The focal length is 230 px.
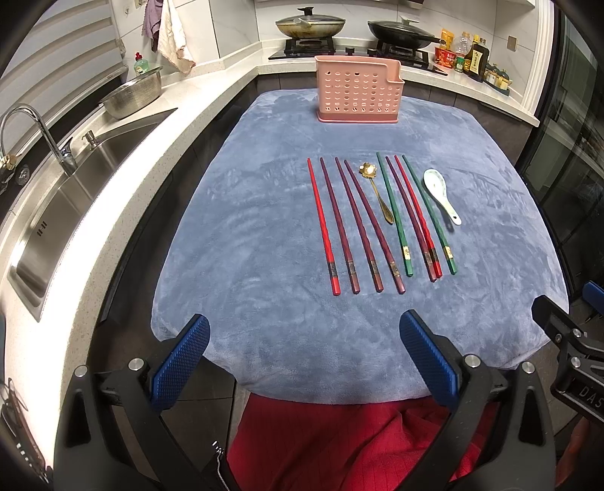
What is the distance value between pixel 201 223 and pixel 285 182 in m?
0.144

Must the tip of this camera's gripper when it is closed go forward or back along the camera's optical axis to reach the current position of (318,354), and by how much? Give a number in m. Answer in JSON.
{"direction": "forward", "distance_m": 0.090}

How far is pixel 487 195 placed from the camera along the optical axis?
0.324m

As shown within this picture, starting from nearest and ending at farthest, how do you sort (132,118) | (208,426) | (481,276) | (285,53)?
(481,276) → (208,426) → (132,118) → (285,53)

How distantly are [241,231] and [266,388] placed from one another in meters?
0.204

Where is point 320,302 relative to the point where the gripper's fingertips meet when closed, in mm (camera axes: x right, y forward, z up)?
(20, 120, -28)

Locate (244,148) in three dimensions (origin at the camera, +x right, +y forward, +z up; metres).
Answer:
(-0.114, 0.418, 0.188)

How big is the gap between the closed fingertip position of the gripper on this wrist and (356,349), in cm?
12.9

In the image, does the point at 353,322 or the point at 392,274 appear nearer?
the point at 353,322

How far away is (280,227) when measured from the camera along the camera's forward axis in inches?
12.14

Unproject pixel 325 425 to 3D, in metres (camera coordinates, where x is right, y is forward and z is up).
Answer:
(0.025, 0.197, -0.198)

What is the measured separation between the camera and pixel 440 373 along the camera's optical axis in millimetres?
64

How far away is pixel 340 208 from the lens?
320 millimetres

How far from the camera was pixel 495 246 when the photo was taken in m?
0.266

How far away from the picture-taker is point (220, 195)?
1.153 ft

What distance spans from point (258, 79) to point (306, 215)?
2.450 feet

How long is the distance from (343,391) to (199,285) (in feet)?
0.693

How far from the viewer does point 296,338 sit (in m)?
0.231

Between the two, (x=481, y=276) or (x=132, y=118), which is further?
(x=132, y=118)

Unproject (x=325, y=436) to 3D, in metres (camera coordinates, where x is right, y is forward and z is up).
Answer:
(0.025, 0.189, -0.208)

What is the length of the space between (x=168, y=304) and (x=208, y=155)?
393 mm

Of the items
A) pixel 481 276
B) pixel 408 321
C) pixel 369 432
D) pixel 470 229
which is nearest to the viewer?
pixel 408 321

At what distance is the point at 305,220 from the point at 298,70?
71.1 centimetres

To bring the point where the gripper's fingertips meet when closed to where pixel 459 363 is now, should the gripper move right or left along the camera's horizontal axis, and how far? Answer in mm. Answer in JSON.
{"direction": "right", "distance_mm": 58}

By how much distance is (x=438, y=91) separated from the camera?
0.652 m

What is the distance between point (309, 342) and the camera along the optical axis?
22.8 cm

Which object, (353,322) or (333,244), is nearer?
(353,322)
